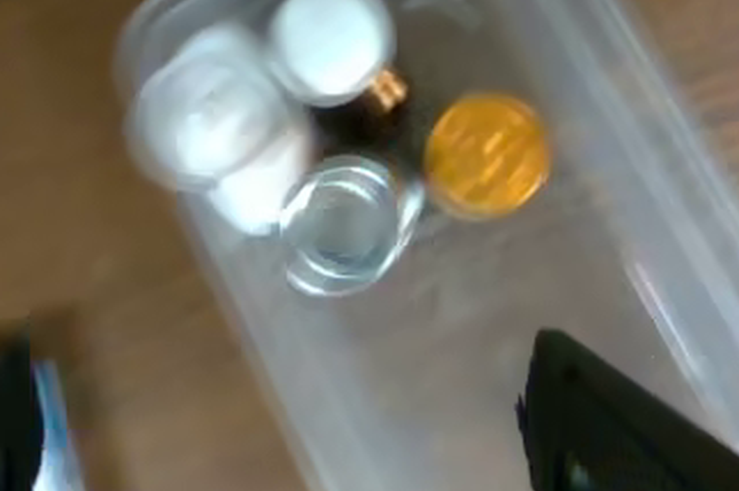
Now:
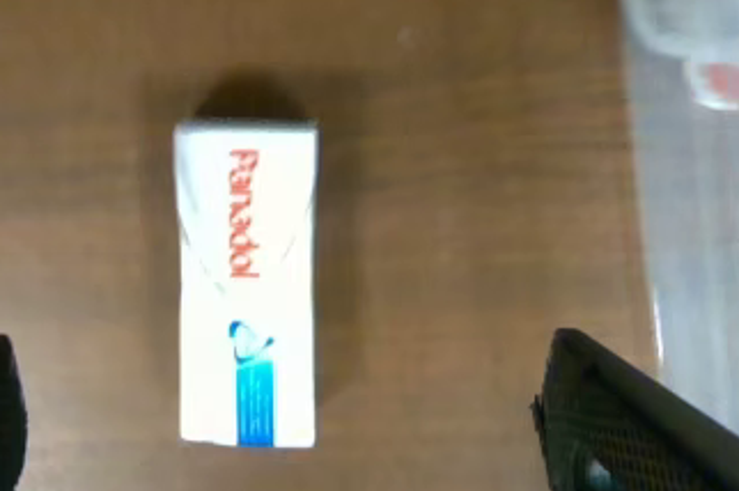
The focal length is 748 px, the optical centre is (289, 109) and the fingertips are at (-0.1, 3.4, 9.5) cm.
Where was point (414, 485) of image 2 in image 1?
out of view
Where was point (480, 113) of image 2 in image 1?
[177, 311]
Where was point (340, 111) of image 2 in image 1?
[71, 339]
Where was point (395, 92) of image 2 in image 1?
[107, 312]
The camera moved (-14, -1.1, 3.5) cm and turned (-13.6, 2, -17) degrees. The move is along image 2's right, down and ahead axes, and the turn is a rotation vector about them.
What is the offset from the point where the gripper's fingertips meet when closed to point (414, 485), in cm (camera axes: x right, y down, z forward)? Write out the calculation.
In image 1: out of view, so can't triangulate
Depth by eye: about 30.6 cm
Right of the camera = (x - centre x) * depth / focal length = (414 - 289) * 30.6 / 748 = 5.1 cm
Down from the camera = (y - centre y) * depth / focal length = (485 - 109) * 30.6 / 748 = 15.4 cm
Offset = (right, down, depth) - fingertips = (5.1, 15.4, 30.6) - (-0.1, 3.4, 9.5) = (5.2, 12.0, 21.1) cm
If I closed now, would that point be between the fingertips? no
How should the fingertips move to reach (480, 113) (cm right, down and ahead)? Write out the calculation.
In image 1: (177, 311)
Lens distortion: small
Without the rotation = (177, 311) rotated by (13.6, -2, 17) degrees = (127, 88)
Shift in x = 127 - 480 = -353 px
Pixels from centre = 127 - 289 = -162 px
Depth = (focal length * move right - pixels from centre * move ahead) / shift = (748 * (-14) - (-162) * 3.5) / (-353) = (-10472 - (-567)) / (-353) = -9905 / (-353) = 28.1 cm
Right of the camera = (x - centre x) * depth / focal length = (480 - 289) * 28.1 / 748 = 7.2 cm
Down from the camera = (y - centre y) * depth / focal length = (113 - 109) * 28.1 / 748 = 0.2 cm
Offset = (right, down, depth) - fingertips = (7.2, 0.2, 28.1) - (-0.1, 3.4, 9.5) = (7.3, -3.2, 18.6) cm
If I closed now, would that point be between the fingertips? no
